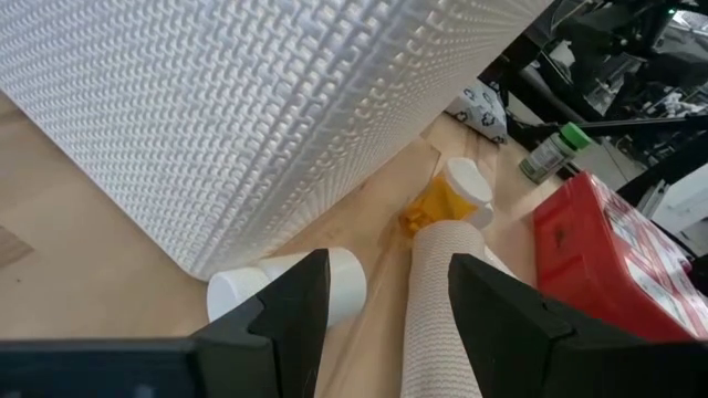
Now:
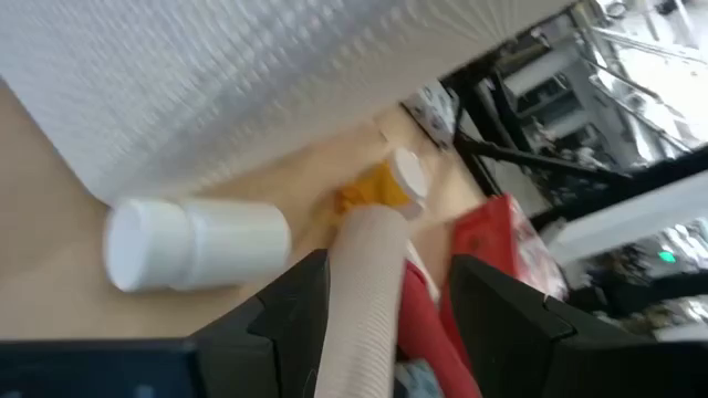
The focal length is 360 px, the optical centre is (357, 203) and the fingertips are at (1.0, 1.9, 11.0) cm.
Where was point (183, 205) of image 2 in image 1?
[261, 265]
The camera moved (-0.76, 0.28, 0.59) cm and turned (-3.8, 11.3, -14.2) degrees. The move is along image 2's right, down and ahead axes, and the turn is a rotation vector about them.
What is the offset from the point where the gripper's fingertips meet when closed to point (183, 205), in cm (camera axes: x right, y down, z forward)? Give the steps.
Same point in image 1: (261, 265)
Lens distortion: small, but the shift is too small to rely on once the turn is undone
Depth by eye ≈ 16.4 cm
Right of the camera = (x - centre x) · depth / focal length = (183 - 357) · 16.4 / 360 = -7.9 cm
Down from the camera = (y - centre y) · depth / focal length = (205 - 203) · 16.4 / 360 = 0.1 cm
Offset = (right, down, depth) - fingertips = (-7.9, 0.1, 16.4) - (1.0, 1.9, 11.0) = (-8.9, -1.8, 5.4) cm
Between the fingers? no
